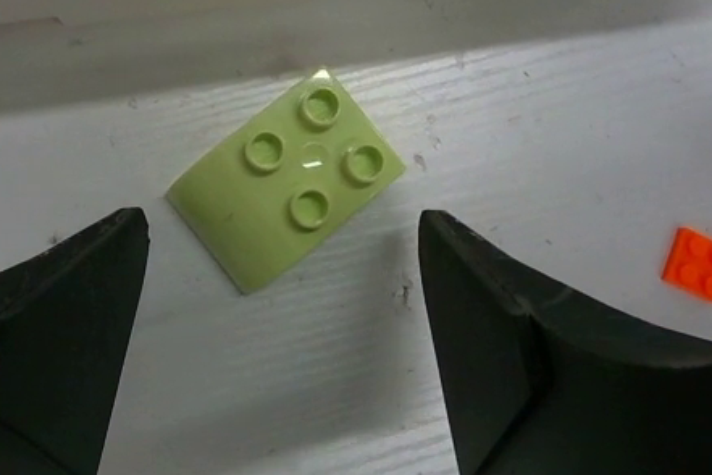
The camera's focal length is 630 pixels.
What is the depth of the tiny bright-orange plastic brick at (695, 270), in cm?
17.7
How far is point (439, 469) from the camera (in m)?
0.159
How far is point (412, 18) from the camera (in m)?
0.171
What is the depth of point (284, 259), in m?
0.140
